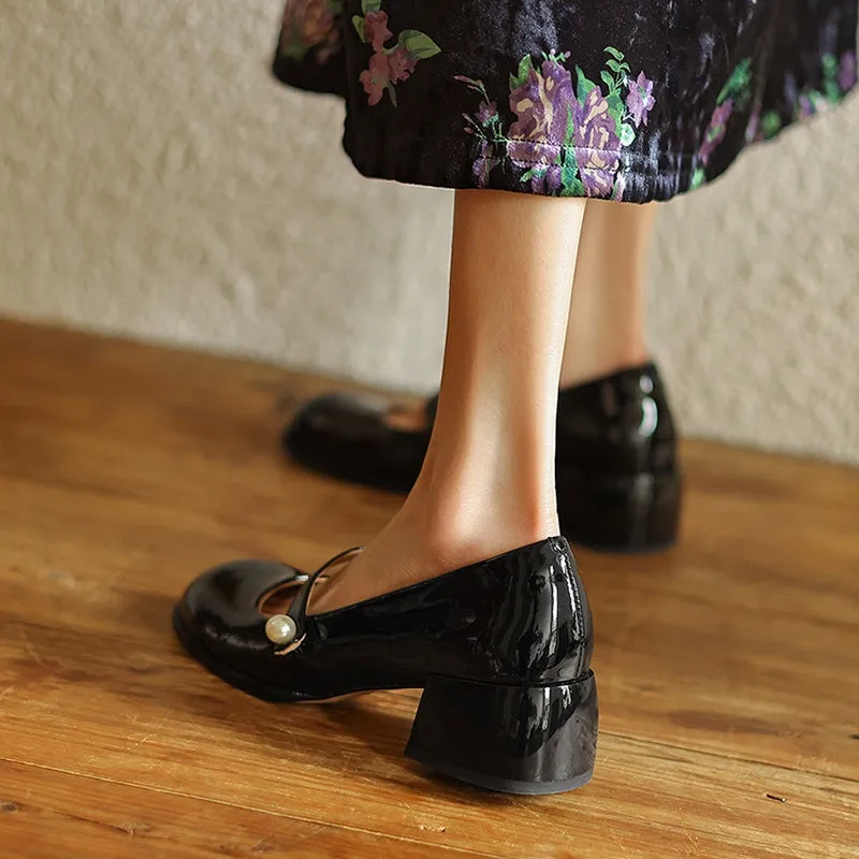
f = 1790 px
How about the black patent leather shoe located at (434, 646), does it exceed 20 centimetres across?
no
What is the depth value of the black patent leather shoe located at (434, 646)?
about 88 centimetres
